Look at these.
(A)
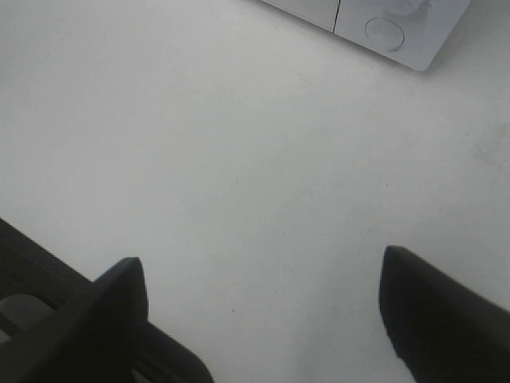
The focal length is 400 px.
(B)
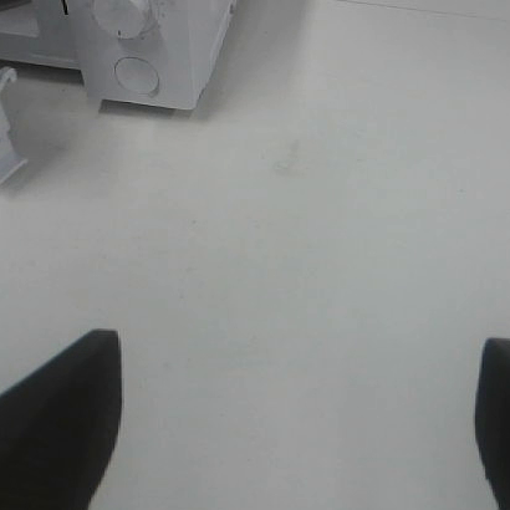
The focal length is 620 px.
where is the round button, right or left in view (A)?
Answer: Right
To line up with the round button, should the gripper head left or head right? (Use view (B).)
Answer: Left
